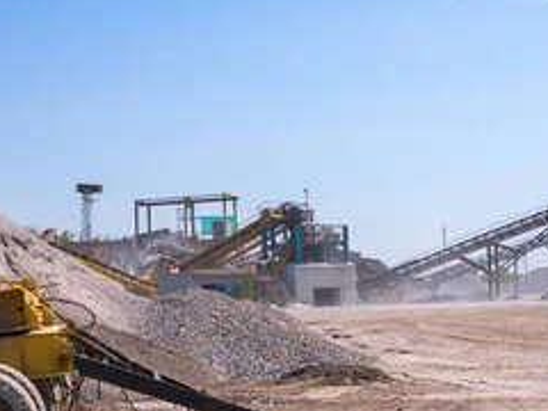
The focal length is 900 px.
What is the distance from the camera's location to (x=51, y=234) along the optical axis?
26.7m

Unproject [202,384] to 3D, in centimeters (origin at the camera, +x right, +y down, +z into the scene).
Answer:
(-105, 260, 1299)

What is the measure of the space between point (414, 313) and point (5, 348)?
2269 cm

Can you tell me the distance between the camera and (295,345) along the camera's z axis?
1579 centimetres

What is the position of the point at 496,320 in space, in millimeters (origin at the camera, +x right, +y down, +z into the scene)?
(5827, 3052, 24304)

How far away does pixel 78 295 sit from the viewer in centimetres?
1703

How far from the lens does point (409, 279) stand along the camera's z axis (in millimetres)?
41186

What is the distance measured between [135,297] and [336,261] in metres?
18.5

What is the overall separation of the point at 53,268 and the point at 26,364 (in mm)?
11560

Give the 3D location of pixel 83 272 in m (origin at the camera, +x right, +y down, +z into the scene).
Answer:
(-4.22, 1.50, 19.64)

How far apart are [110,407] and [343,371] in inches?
155

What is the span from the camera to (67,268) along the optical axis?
62.4 feet

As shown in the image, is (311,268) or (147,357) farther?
(311,268)

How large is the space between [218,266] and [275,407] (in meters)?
24.0

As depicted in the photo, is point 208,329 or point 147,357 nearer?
point 147,357

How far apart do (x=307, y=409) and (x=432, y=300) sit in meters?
32.0

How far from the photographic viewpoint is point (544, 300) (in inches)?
1371

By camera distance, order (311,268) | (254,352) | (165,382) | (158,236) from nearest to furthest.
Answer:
(165,382)
(254,352)
(311,268)
(158,236)

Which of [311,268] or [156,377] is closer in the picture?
[156,377]

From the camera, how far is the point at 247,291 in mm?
31399

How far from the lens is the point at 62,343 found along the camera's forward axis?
7.09 meters

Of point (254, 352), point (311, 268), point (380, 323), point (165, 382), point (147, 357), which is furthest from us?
point (311, 268)

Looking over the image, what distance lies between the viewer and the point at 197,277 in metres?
32.7
